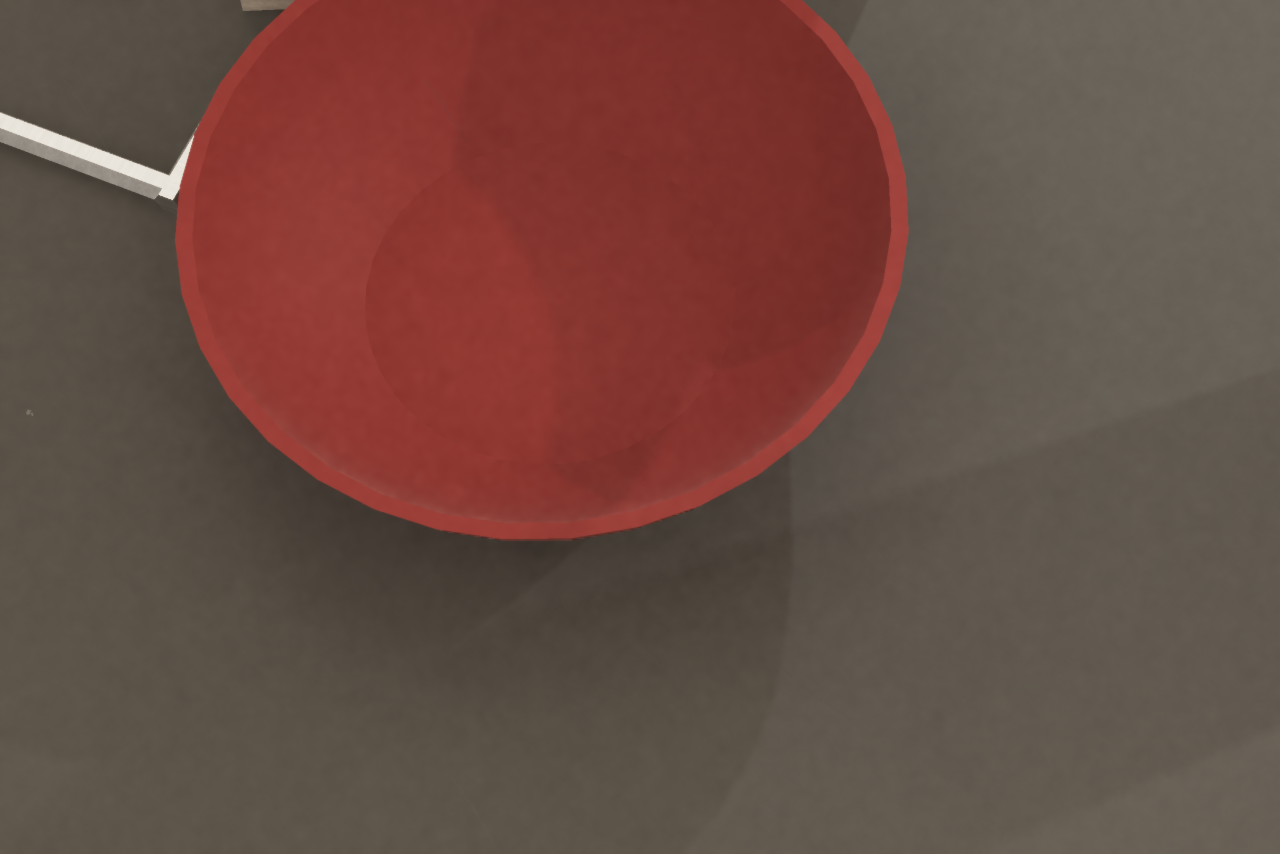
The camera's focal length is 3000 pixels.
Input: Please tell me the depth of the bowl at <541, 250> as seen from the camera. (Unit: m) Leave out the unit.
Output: 0.562
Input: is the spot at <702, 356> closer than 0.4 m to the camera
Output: no
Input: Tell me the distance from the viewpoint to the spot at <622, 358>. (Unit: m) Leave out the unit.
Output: 0.551
